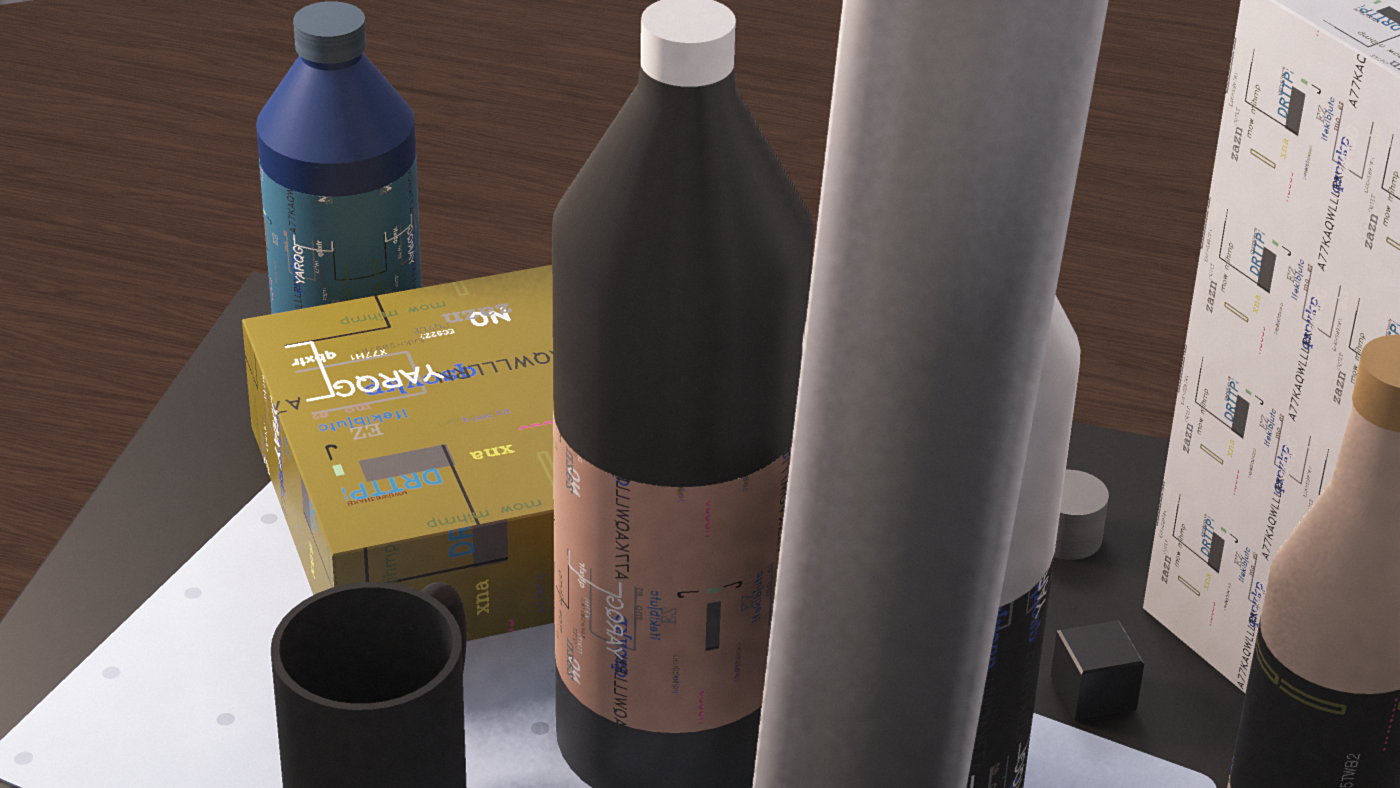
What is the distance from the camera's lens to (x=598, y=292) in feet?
2.98

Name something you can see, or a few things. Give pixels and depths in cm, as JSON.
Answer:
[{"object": "bottle", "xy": [673, 418], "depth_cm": 92.8}]

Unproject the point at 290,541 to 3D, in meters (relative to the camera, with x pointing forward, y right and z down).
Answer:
(1.157, -0.170, 0.061)

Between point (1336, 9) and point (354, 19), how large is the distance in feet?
1.40

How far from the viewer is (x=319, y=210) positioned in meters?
1.19

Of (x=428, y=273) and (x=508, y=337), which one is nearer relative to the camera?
(x=508, y=337)

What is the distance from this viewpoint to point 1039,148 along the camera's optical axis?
0.51 meters

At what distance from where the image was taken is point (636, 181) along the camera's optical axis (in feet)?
2.94

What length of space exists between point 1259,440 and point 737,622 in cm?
21.2

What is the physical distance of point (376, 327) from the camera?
3.868ft

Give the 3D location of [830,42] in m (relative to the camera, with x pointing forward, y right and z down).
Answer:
(3.356, 0.157, -0.424)

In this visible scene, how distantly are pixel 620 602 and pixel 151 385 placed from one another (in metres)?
1.87

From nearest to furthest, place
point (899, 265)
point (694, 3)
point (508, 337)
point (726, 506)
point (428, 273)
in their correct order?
point (899, 265) → point (694, 3) → point (726, 506) → point (508, 337) → point (428, 273)

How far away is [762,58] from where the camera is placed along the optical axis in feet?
10.90

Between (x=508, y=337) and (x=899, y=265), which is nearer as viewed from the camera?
(x=899, y=265)

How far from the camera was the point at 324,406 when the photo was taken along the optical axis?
1.13m

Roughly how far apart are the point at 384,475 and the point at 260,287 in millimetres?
236

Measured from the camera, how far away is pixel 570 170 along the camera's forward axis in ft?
10.21
